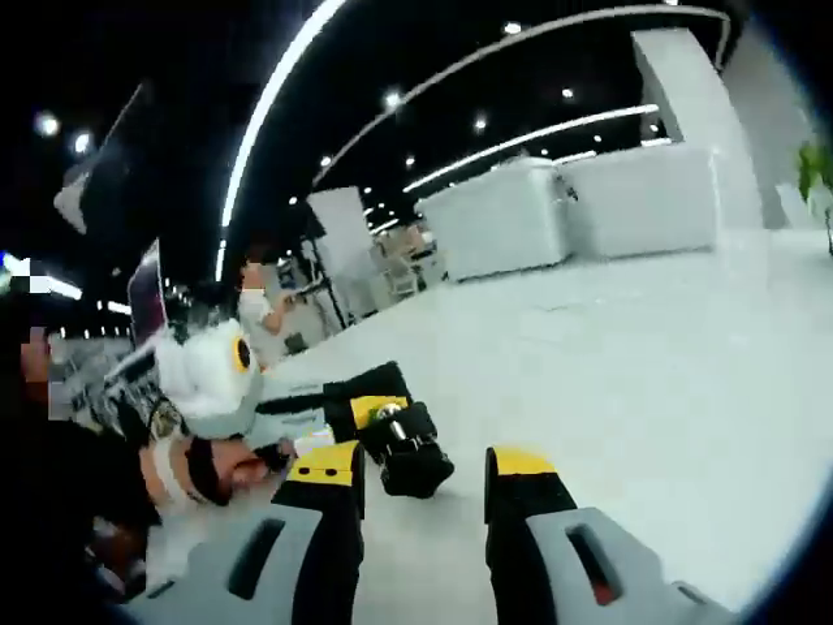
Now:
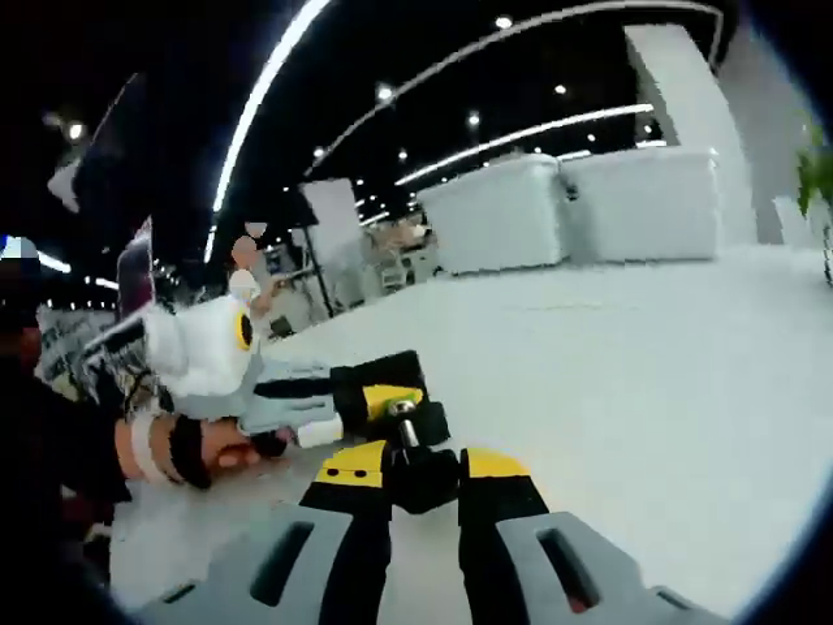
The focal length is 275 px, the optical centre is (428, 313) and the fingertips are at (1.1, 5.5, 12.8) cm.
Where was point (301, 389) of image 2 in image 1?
[299, 405]
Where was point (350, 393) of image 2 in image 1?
[339, 406]
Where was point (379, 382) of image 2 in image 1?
[364, 393]
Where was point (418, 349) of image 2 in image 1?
[403, 360]
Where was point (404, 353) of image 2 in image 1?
[385, 365]
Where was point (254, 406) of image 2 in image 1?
[256, 424]
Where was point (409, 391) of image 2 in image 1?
[391, 399]
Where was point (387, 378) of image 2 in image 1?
[371, 389]
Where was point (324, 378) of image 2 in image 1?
[318, 393]
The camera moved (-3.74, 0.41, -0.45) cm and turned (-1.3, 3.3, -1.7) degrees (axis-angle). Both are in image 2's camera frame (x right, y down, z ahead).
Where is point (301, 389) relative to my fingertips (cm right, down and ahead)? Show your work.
Same point in image 1: (299, 405)
Lens distortion: too large to triangulate
Estimated depth ≈ 17.9 cm
Right of the camera ≈ -9.2 cm
Down from the camera ≈ 5.6 cm
Offset = (right, down, depth) - fingertips = (-9.2, 5.6, 17.9) - (1.1, 5.5, 12.8) = (-10.3, 0.1, 5.1) cm
Between the fingers? no
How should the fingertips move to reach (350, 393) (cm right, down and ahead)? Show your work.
Same point in image 1: (339, 406)
Lens distortion: too large to triangulate
Estimated depth ≈ 18.4 cm
Right of the camera ≈ -5.5 cm
Down from the camera ≈ 5.7 cm
Offset = (right, down, depth) - fingertips = (-5.5, 5.7, 18.4) - (1.1, 5.5, 12.8) = (-6.6, 0.2, 5.6) cm
Between the fingers? no
